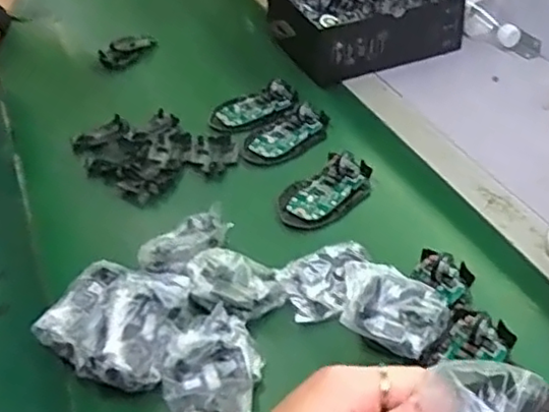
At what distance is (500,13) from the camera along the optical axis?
911mm

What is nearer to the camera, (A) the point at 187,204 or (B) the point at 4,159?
(A) the point at 187,204

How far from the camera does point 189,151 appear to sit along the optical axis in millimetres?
781

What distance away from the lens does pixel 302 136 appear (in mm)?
771

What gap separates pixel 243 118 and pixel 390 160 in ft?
0.641

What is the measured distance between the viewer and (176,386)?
0.530m

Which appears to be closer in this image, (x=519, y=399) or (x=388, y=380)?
(x=519, y=399)

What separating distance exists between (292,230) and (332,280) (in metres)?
0.094

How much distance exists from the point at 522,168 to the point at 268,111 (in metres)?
0.319

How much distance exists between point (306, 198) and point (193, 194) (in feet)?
0.430

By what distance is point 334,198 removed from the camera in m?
0.682

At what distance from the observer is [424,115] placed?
31.51 inches

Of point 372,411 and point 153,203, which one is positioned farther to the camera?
point 153,203

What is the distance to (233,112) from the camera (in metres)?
0.820

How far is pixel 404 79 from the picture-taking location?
0.852 meters

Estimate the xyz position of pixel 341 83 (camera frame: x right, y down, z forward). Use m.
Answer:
(0.091, -0.164, 0.857)

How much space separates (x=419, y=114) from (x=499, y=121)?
104 mm

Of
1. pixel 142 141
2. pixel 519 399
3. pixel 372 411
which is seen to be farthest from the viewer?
pixel 142 141

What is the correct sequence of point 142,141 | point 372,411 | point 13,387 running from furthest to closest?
point 142,141 > point 13,387 > point 372,411

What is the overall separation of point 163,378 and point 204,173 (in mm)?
273

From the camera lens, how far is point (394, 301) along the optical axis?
1.741 feet

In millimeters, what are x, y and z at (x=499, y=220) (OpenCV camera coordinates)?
(231, 15, 635)

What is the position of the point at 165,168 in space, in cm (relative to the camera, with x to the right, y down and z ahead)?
(-11.5, -4.4, 75.7)
